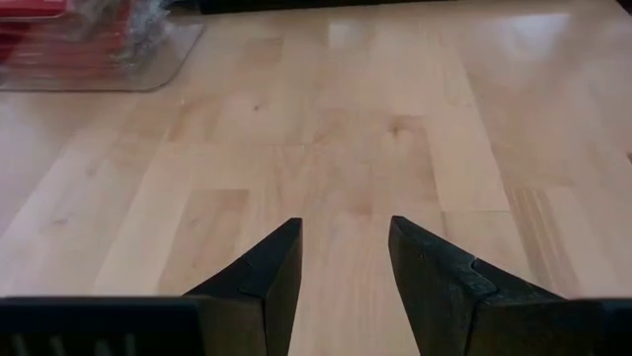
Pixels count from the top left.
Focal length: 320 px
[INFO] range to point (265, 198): 24.0 centimetres
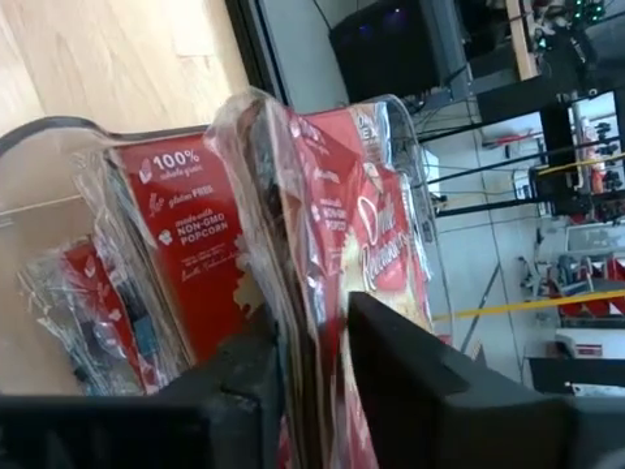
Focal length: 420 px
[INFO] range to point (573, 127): 217.8 centimetres
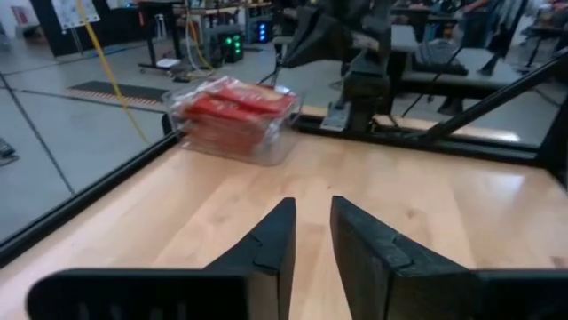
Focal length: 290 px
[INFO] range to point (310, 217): 41.9 centimetres
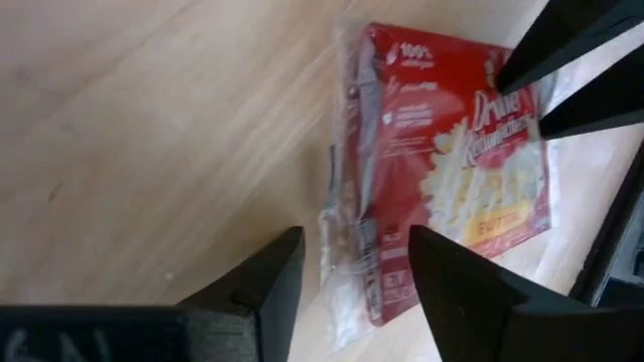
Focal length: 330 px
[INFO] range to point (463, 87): 13.7 centimetres
